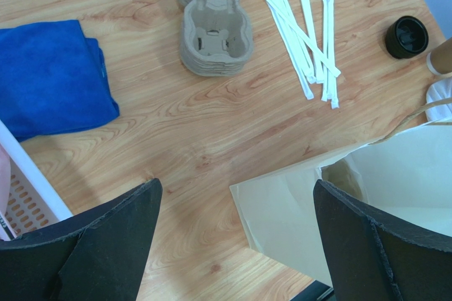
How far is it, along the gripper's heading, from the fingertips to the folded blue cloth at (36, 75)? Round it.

Looks like 24 centimetres.

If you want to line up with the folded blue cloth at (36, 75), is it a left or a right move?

Looks like left.

